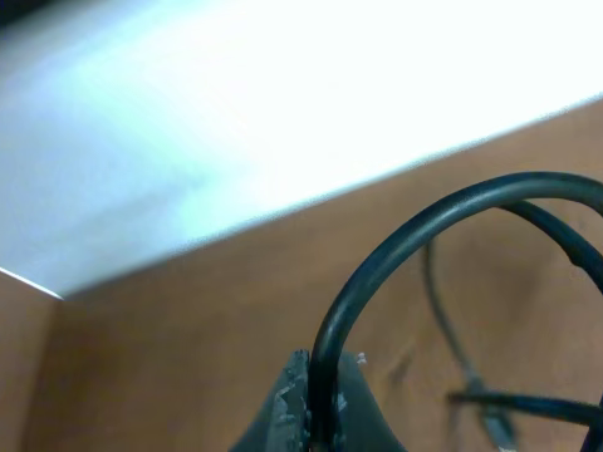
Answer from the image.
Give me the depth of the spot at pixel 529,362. About 446 millimeters
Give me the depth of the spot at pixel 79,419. About 645 millimeters
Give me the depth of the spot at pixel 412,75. About 540 millimeters
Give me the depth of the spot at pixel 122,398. About 636 millimeters
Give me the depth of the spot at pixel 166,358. About 646 millimeters
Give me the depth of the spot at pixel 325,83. About 535 millimeters
